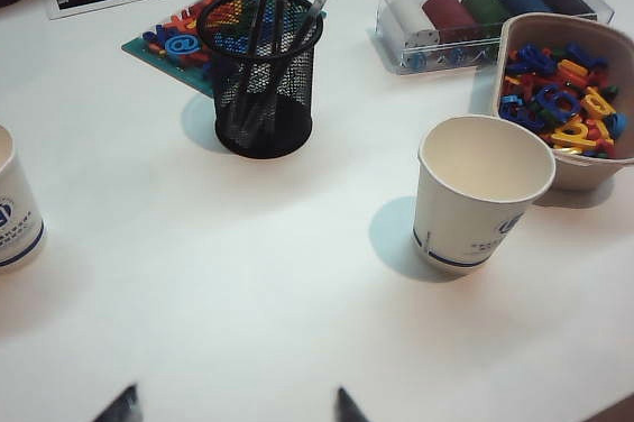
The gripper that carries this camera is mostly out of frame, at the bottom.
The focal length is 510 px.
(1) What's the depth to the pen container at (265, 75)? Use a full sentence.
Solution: The picture puts the pen container at a depth of 35.0 cm.
